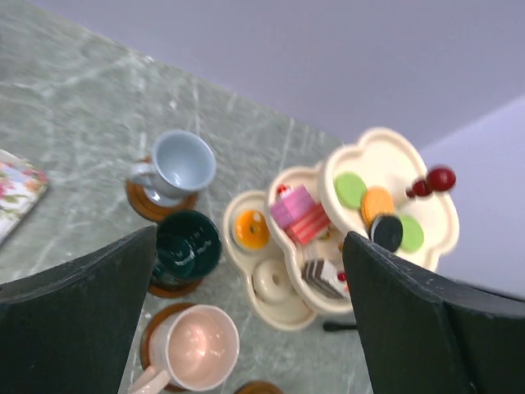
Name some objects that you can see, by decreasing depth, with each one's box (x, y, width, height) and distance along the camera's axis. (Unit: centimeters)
1. toy donut: [233, 210, 37, 41], 52.5 cm
2. white tiered dessert stand: [221, 128, 238, 203], 52.2 cm
3. toy donut: [253, 259, 39, 46], 51.9 cm
4. light blue mug: [128, 130, 89, 77], 46.8 cm
5. brown wooden coaster: [126, 157, 72, 65], 46.5 cm
6. dark green mug: [152, 210, 69, 80], 45.6 cm
7. brown wooden coaster: [148, 279, 55, 20], 44.3 cm
8. brown wooden coaster: [139, 303, 56, 89], 43.3 cm
9. toy cake slice: [285, 203, 46, 42], 42.1 cm
10. toy cake slice: [270, 186, 45, 43], 41.5 cm
11. pink mug: [128, 305, 112, 89], 40.7 cm
12. toy cake slice: [303, 259, 46, 40], 39.5 cm
13. green macaron: [399, 214, 25, 39], 37.5 cm
14. orange macaron: [361, 186, 34, 41], 36.0 cm
15. green macaron: [334, 172, 33, 37], 35.9 cm
16. black macaron: [369, 215, 34, 38], 34.6 cm

